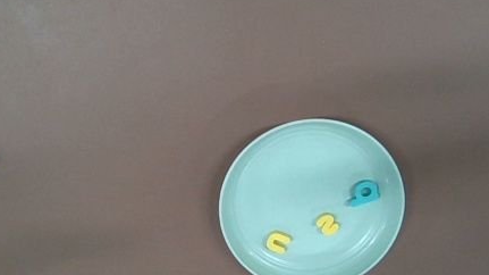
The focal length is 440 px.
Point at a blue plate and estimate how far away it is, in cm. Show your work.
Location: (300, 173)
Edges: (219, 205), (404, 205)
Apparent span = 404 - 219 = 185 px
True span ≈ 19.7 cm
Distance = focal length · true span / apparent span = 440 · 19.7 / 185 = 46.9 cm
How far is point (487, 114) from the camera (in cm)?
45.6
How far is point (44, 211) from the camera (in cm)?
50.5
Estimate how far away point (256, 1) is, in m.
0.424
